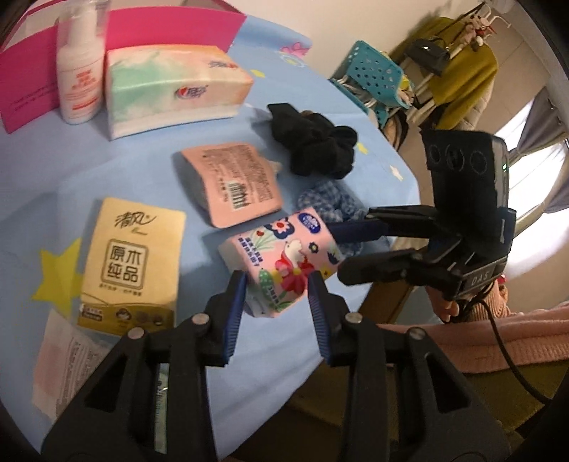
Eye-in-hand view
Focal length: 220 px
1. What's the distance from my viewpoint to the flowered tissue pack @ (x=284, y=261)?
It's 130 millimetres away.
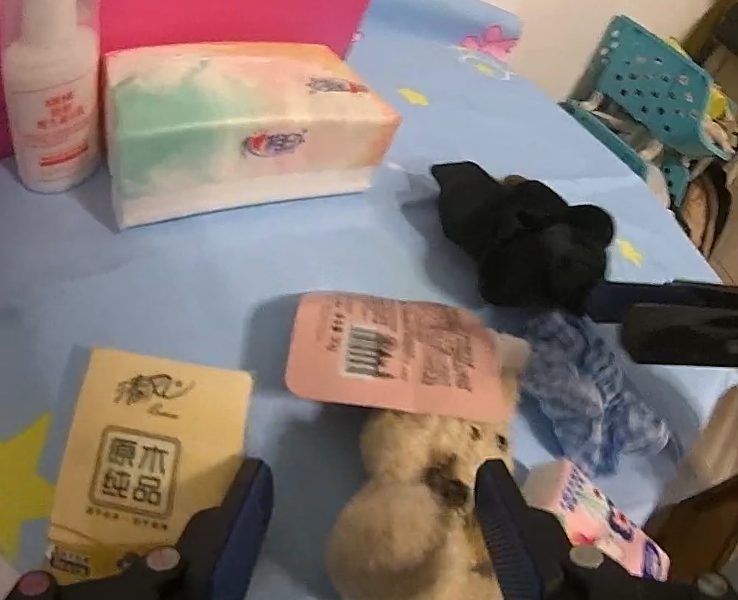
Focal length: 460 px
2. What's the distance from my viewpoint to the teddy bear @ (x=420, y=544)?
It's 104 millimetres away.
